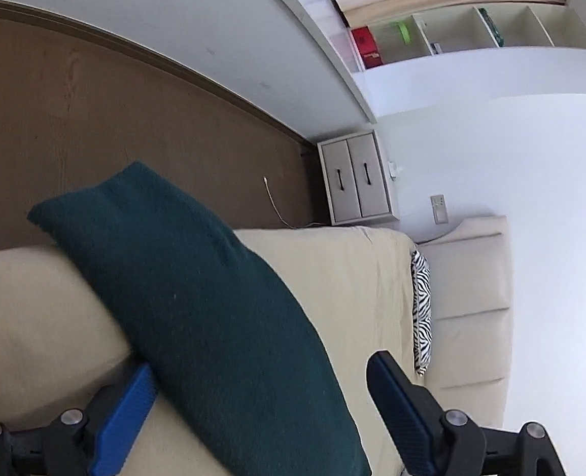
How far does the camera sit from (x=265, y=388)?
0.14 m

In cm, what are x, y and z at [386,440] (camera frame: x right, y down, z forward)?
(20.0, 39.8, 50.8)

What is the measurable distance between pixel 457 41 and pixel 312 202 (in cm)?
147.6

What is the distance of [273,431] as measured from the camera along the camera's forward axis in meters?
0.14

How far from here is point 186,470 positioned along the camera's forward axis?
0.09 m

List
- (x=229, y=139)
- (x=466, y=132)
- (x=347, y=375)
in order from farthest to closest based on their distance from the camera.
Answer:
(x=466, y=132) → (x=229, y=139) → (x=347, y=375)

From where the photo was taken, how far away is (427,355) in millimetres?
1362

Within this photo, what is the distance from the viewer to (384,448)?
493mm

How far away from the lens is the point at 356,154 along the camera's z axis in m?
1.65

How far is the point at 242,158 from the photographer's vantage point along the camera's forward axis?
3.776 ft

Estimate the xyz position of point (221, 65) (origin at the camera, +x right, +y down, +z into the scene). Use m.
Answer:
(-0.212, -0.560, 0.869)

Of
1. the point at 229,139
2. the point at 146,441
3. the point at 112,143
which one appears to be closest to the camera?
the point at 146,441

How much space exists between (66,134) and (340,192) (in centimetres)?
139.5

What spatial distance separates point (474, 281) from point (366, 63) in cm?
144.4

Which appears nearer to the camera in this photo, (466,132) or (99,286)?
(99,286)

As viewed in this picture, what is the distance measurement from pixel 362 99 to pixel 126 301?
1351mm

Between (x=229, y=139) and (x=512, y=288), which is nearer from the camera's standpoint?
(x=229, y=139)

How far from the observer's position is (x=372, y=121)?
1551 millimetres

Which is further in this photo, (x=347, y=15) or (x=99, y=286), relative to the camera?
(x=347, y=15)

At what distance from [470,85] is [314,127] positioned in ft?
3.14

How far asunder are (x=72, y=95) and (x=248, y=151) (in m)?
0.75

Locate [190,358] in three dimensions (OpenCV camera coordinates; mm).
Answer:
(-40, 47, 110)

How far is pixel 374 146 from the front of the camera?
5.298 ft
